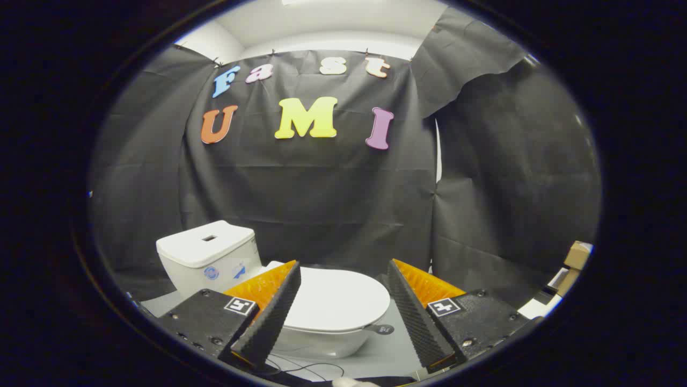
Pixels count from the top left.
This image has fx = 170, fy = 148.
* **depth diff the surface at <353, 158> - the surface at <462, 134>:** 0.412 metres.
* **the surface at <285, 258> vs the surface at <344, 77> farther:** The surface at <285, 258>.
* **depth of the surface at <314, 200>:** 1.095 metres.
* **the surface at <263, 193> camera range:** 1.054 metres.
* **the surface at <407, 253> depth estimate:** 1.055 metres.
* **distance between the surface at <407, 253> and the surface at <462, 134>:** 0.893 metres.
* **the surface at <263, 193> distance from the surface at <314, 200>:** 0.357 metres.
